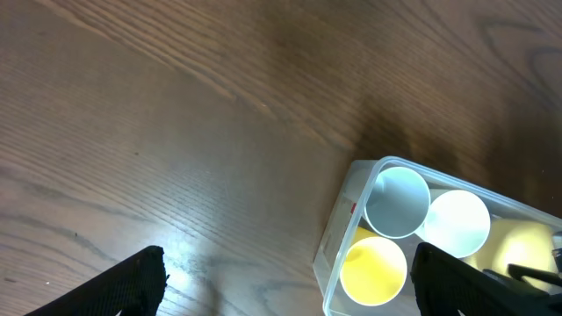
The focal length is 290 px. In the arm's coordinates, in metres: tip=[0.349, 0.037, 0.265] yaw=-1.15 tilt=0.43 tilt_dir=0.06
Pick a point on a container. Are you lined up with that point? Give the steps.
Container: at (504, 207)
Spot straight below the gripper: (248, 172)
Error right in the picture ≈ 0.287 m
Error up in the picture ≈ -0.031 m
Picture right, in the arm's axes = (cos(yaw), sin(yaw)) = (cos(-1.15), sin(-1.15)) = (0.408, -0.913)
Picture up, in the arm's axes = (-sin(yaw), cos(yaw)) = (0.913, 0.408)
Move = error right · picture right + error up · picture up = 0.287 · (0.408, -0.913) + (-0.031) · (0.913, 0.408) = (0.089, -0.275) m
New position = tip + move = (0.349, 0.037) + (0.089, -0.275) = (0.438, -0.238) m
Length of the move = √(0.089² + (-0.275)²) = 0.289 m
Lined up (within 0.02 m)? 0.289 ≥ 0.02, so no
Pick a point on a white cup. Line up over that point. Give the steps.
White cup: at (455, 228)
Spot straight below the gripper: (248, 172)
Error right in the picture ≈ 0.231 m
Error up in the picture ≈ -0.055 m
Picture right, in the arm's axes = (cos(yaw), sin(yaw)) = (cos(-1.15), sin(-1.15)) = (0.408, -0.913)
Picture up, in the arm's axes = (-sin(yaw), cos(yaw)) = (0.913, 0.408)
Move = error right · picture right + error up · picture up = 0.231 · (0.408, -0.913) + (-0.055) · (0.913, 0.408) = (0.044, -0.233) m
New position = tip + move = (0.349, 0.037) + (0.044, -0.233) = (0.393, -0.196) m
Length of the move = √(0.044² + (-0.233)²) = 0.237 m
Lined up before the move (within 0.02 m)? 0.237 ≥ 0.02, so no
